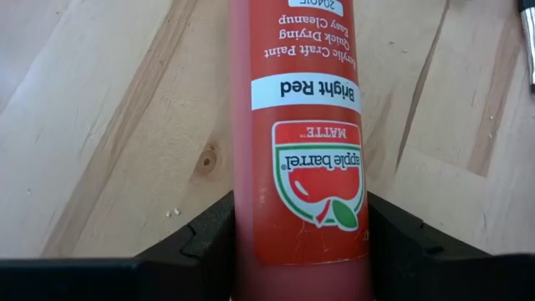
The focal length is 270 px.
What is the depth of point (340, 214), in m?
0.071
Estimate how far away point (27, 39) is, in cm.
12.2
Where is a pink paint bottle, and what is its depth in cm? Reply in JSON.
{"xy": [302, 203], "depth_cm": 6.9}
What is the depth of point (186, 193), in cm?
11.7
